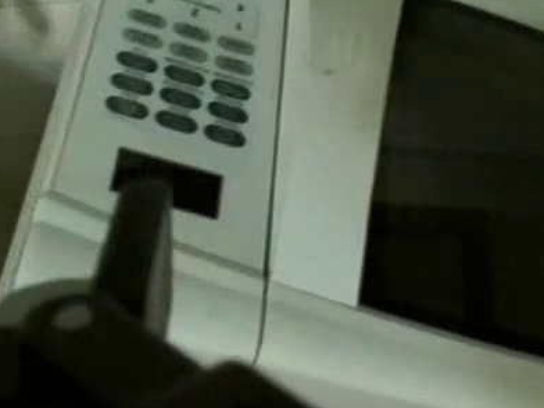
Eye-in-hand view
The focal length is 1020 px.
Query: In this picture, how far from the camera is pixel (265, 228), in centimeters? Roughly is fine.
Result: 35 centimeters
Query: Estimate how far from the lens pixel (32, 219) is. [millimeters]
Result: 320 millimeters
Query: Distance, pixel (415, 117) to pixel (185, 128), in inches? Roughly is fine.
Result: 4 inches
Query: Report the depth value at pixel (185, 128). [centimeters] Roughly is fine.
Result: 36 centimeters
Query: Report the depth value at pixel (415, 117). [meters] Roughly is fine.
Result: 0.40 meters
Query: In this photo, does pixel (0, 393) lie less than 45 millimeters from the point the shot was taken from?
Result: no
